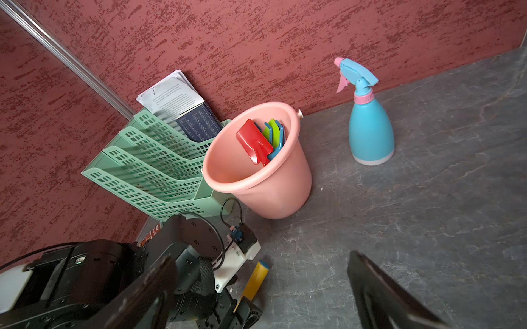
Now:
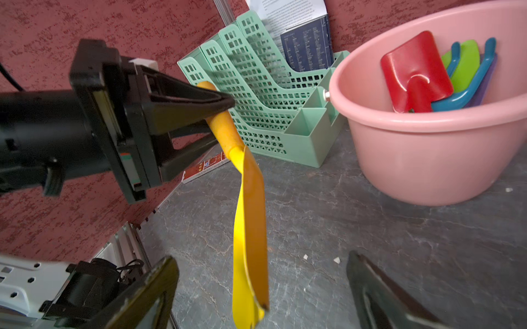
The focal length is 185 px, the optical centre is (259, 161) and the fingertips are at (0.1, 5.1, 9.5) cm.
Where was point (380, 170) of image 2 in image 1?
[257, 208]
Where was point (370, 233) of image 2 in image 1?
[265, 249]
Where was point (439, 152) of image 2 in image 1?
[275, 187]
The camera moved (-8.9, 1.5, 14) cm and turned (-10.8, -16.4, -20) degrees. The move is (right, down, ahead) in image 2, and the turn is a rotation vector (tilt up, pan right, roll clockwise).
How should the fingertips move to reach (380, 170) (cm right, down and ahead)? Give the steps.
Same point in image 1: (257, 208)
Lens distortion: small
With the camera's turn undone = (257, 208) rotated by (10.8, 16.4, 20) degrees = (299, 179)
Shift in x = 299 - 380 = -81 px
Pixels from centre = 299 - 259 = 40 px
Depth = (focal length · move right - pixels from centre · move ahead) / shift = (185 · (-8.9) - 40 · 14) / (-81) = (-1646.5 - 560) / (-81) = -2206.5 / (-81) = 27.2 cm
Right of the camera = (x - centre x) · depth / focal length = (380 - 259) · 27.2 / 185 = 17.8 cm
Down from the camera = (y - centre y) · depth / focal length = (170 - 161) · 27.2 / 185 = 1.3 cm
From the fingertips = (right, down, depth) - fingertips = (17.8, 1.3, 27.2) - (0.1, 5.1, 9.5) = (17.7, -3.8, 17.7) cm
Between the fingers? no
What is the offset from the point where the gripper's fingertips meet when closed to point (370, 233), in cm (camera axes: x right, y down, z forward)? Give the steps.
Same point in image 1: (265, 249)
Lens distortion: small
With the camera's turn undone = (265, 249) rotated by (10.8, 16.4, 20) degrees = (293, 217)
Shift in x = 293 - 370 = -77 px
Pixels from centre = 293 - 259 = 34 px
Depth = (focal length · move right - pixels from centre · move ahead) / shift = (185 · (-8.9) - 34 · 14) / (-77) = (-1646.5 - 476) / (-77) = -2122.5 / (-77) = 27.6 cm
Right of the camera ≈ 16.5 cm
Down from the camera ≈ 10.1 cm
From the fingertips = (right, down, depth) - fingertips = (16.5, 10.1, 27.6) - (0.1, 5.1, 9.5) = (16.4, 5.0, 18.1) cm
Between the fingers? no
